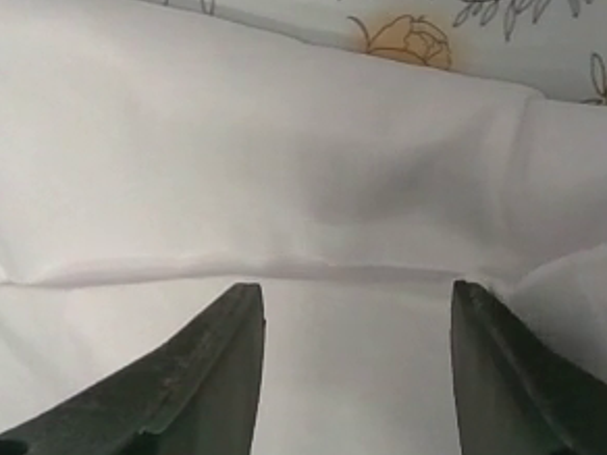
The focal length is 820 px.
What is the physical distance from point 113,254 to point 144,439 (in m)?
0.130

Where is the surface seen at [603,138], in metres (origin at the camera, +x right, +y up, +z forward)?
(0.053, 0.016, 0.141)

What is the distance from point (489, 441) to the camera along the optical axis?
10.4 cm

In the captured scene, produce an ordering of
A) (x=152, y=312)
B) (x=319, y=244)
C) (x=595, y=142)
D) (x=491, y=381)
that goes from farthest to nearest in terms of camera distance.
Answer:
1. (x=152, y=312)
2. (x=319, y=244)
3. (x=595, y=142)
4. (x=491, y=381)

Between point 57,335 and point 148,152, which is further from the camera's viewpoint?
point 57,335

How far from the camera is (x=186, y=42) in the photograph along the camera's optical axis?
0.164 meters

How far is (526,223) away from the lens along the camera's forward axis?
150mm

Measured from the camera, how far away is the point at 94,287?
8.46 inches

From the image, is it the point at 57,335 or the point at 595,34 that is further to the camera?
the point at 57,335

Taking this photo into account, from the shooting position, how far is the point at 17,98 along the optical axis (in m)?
0.186

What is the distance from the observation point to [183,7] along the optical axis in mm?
172

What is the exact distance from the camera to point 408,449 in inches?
7.25

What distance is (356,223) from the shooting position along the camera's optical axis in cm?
16.8

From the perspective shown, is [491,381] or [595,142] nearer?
[491,381]

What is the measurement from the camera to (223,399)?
0.110 meters

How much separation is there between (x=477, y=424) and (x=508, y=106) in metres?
0.060

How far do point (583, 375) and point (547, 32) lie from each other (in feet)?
0.240

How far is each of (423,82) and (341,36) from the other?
0.021 metres

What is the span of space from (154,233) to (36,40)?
51 millimetres

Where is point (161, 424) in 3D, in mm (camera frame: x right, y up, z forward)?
(-14, -20, 84)

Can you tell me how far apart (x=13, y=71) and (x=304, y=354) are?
3.52 inches

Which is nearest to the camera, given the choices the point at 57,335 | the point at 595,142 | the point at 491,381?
the point at 491,381

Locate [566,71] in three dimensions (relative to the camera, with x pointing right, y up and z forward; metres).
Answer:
(0.049, 0.029, 0.149)
